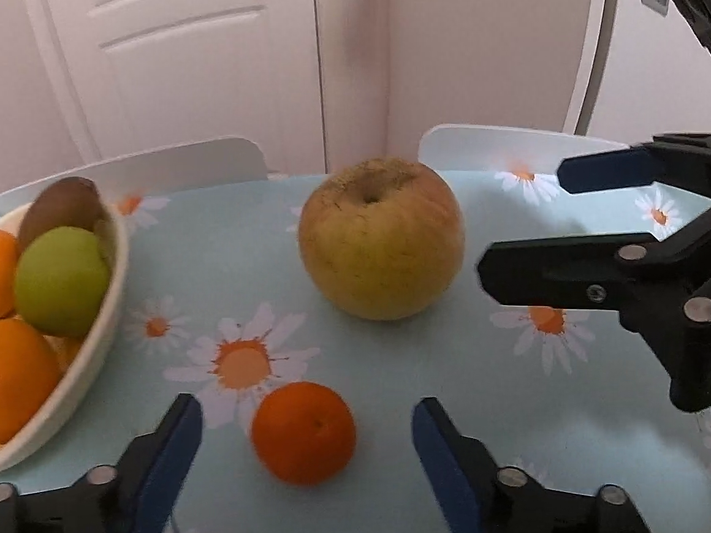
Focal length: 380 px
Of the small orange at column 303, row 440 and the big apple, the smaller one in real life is the small orange.
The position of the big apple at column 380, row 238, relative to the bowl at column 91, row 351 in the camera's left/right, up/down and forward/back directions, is 113 mm right, 42 mm up and 4 mm back.
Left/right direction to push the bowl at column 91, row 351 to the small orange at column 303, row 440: right.
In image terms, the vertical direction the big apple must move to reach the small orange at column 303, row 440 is down.
